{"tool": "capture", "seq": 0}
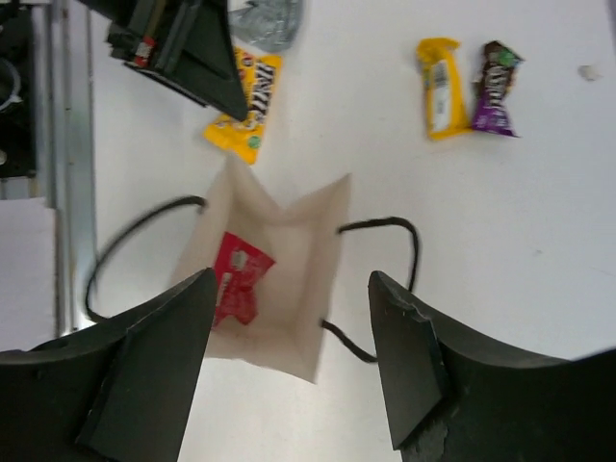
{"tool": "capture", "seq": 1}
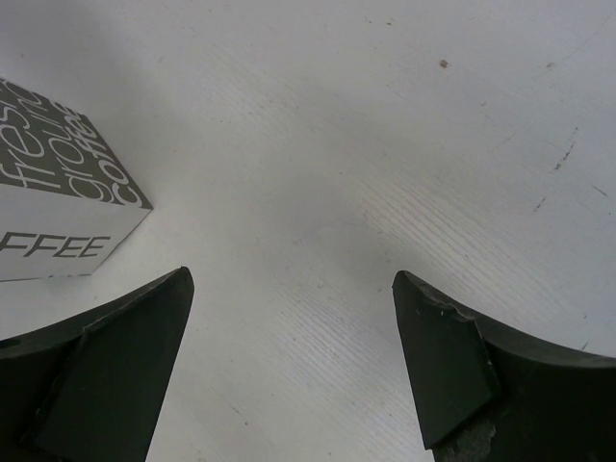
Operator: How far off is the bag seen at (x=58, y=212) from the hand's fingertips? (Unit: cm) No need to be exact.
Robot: 20 cm
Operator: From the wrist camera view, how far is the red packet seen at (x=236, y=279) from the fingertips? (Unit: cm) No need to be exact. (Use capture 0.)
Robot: 23 cm
